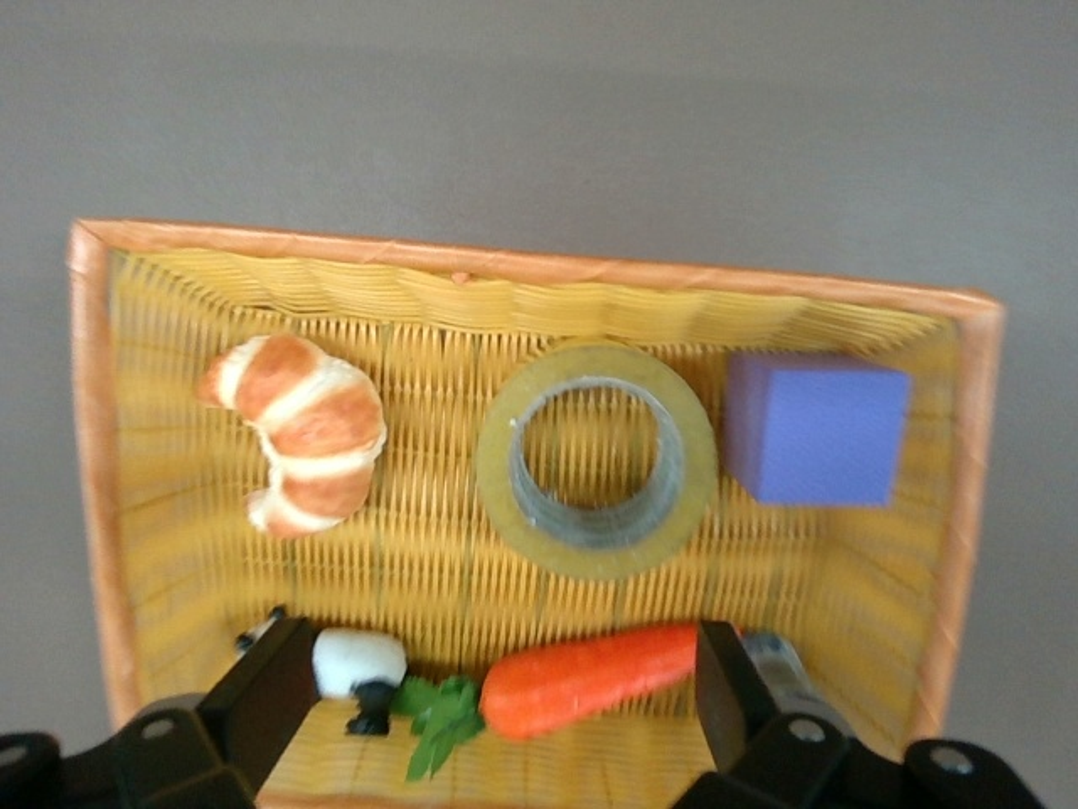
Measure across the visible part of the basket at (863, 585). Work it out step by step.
Actual size ≈ 39.9 cm
Opposite edges: (81, 470), (978, 506)
Size in the image = sqrt((978 - 81)^2 + (506 - 470)^2) = 898 px
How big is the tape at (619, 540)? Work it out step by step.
Actual size ≈ 11.1 cm
Opposite edges: (491, 408), (703, 514)
Size in the image = sqrt((703 - 491)^2 + (514 - 408)^2) = 237 px
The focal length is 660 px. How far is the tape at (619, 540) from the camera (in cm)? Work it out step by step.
Depth = focal length * actual size / size in the image = 660 * 11.1 / 237 = 30.9 cm
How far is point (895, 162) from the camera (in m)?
0.329
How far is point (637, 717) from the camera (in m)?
0.375
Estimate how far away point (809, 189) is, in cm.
33.1
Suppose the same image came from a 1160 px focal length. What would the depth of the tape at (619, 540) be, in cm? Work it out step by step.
Depth = focal length * actual size / size in the image = 1160 * 11.1 / 237 = 54.3 cm
